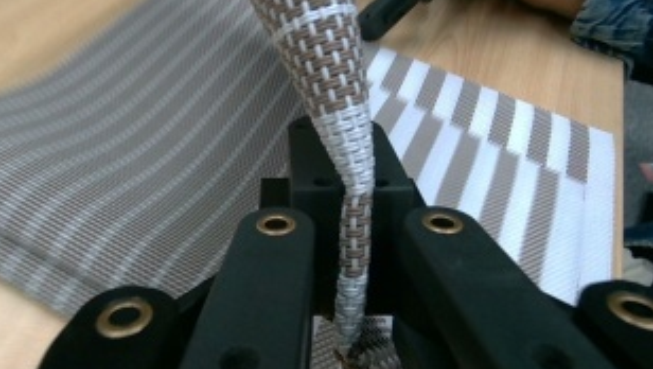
Operator: What is the depth value of the spot at pixel x=79, y=37 (centimetres)?
Robot: roughly 26.7 cm
Operator: What is the depth value of the spot at pixel x=204, y=177 (centimetres)?
Robot: roughly 21.7 cm
Operator: What is the depth value of the spot at pixel x=372, y=268 (centimetres)?
Robot: roughly 9.5 cm
Operator: What is the depth value of the spot at pixel x=427, y=147 (centimetres)?
Robot: roughly 25.9 cm
Operator: What is the depth value of the spot at pixel x=507, y=130 (centimetres)?
Robot: roughly 27.7 cm
Operator: What is the depth value of the spot at pixel x=611, y=157 (centimetres)?
Robot: roughly 27.8 cm
Operator: Work out how far the spot at pixel x=372, y=268 is from the spot at pixel x=611, y=157. (in centimetres)
Robot: roughly 24.4 cm
